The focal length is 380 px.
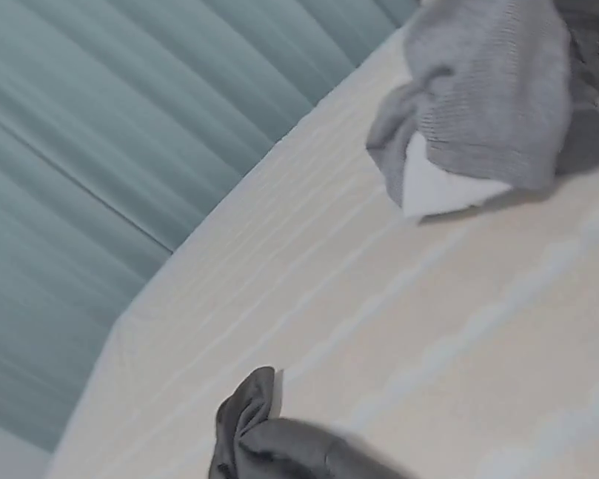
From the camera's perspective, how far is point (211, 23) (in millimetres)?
1263

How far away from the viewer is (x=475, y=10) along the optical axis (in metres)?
0.249

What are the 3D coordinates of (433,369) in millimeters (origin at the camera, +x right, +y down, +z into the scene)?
(75, 70, 196)

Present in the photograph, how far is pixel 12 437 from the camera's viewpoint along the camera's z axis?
1908 millimetres

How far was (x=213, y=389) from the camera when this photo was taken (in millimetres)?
382

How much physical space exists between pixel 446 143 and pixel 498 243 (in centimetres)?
7.1

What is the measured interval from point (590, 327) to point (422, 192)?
0.523 feet

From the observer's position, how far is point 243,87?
134.7cm

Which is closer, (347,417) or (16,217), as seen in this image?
(347,417)

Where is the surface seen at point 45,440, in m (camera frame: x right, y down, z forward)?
(-1.669, 1.182, 1.983)

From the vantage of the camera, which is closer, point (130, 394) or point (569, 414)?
point (569, 414)

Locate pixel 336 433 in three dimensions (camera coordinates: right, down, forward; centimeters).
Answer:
(2.2, 11.7, 21.3)

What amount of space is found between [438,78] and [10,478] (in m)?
2.744

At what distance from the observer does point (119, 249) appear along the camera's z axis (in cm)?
154.1

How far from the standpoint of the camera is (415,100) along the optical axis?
338 mm

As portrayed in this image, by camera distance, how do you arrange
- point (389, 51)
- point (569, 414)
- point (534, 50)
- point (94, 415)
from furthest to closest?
point (389, 51)
point (94, 415)
point (534, 50)
point (569, 414)

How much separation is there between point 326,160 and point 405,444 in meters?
0.538

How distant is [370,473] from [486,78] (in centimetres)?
22.5

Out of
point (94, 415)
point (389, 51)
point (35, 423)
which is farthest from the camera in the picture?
point (35, 423)

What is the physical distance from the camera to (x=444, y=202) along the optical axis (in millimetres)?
264

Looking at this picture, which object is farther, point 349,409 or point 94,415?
point 94,415

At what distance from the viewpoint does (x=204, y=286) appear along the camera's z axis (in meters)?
0.695

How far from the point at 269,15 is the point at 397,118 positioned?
3.742 feet
